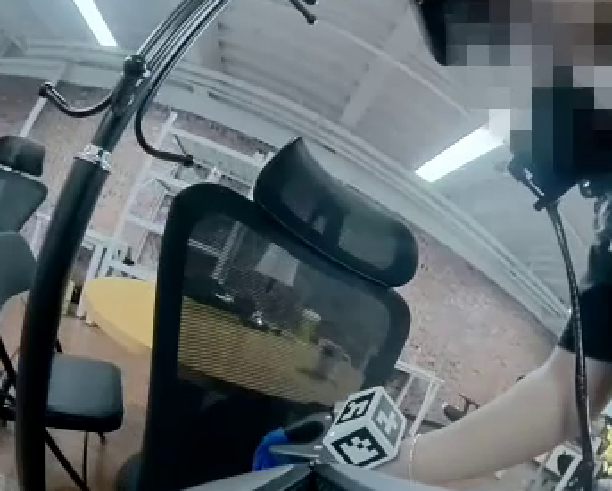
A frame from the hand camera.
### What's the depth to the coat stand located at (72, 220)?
Around 28.0 cm.

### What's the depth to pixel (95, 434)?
Around 84.3 cm.

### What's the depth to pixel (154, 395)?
Around 27.4 cm.

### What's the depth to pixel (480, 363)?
Around 330.3 cm.

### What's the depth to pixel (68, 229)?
Around 27.8 cm.

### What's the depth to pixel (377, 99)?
Around 253.6 cm.

